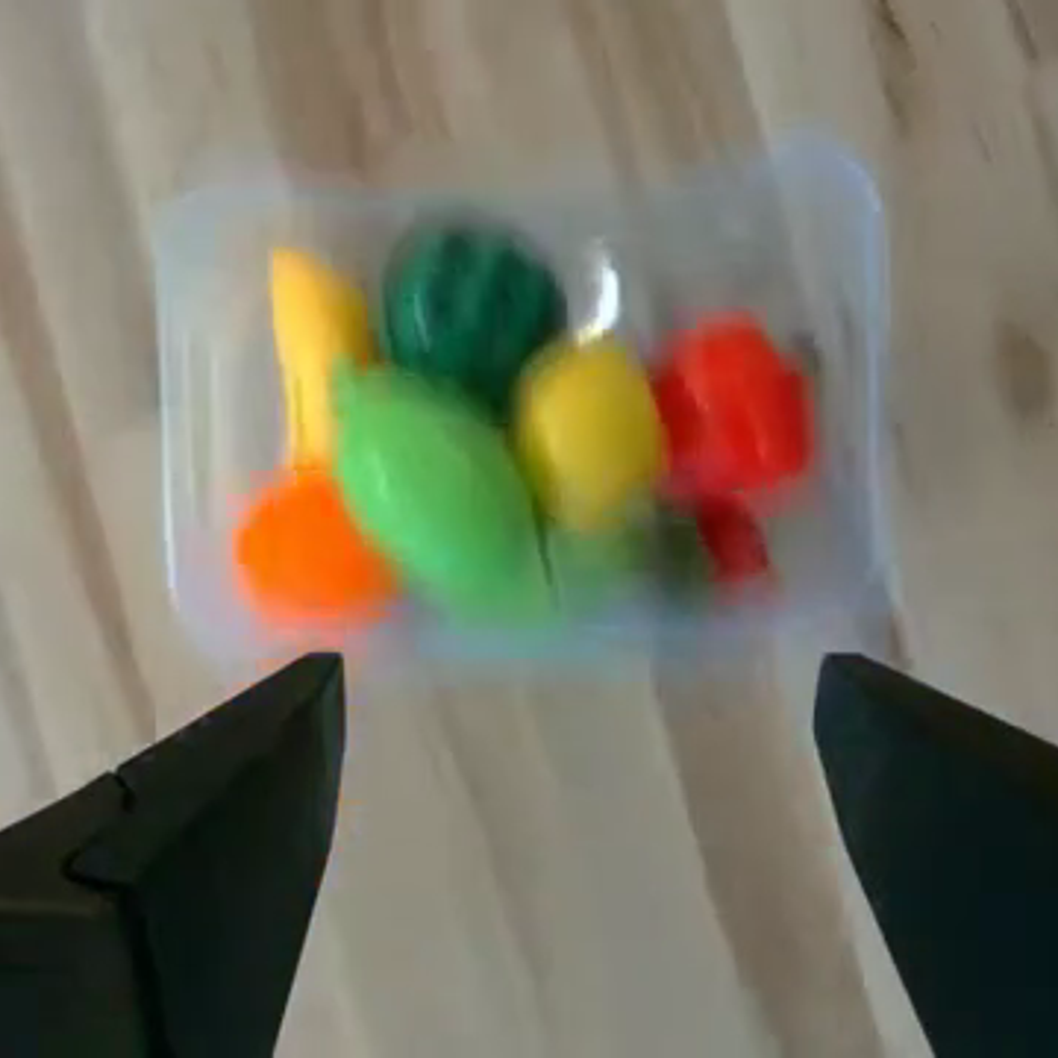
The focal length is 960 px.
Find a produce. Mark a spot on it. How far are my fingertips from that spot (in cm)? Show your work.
Where the fingertips would meet: pixel (604, 704), depth: about 11.0 cm
Produce: pixel (592, 433), depth: about 26.9 cm
Forward = object depth - fingertip depth = 26.9 - 11.0 = 15.9 cm
Right of the fingertips: about 1.1 cm
Down from the fingertips: about -4.8 cm
Straight-line distance = sqrt(forward^2 + right^2 + down^2) = sqrt(15.9^2 + 1.1^2 + (-4.8)^2) = 16.6 cm
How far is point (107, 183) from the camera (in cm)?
34.3
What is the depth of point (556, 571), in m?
0.29
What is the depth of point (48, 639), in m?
0.34
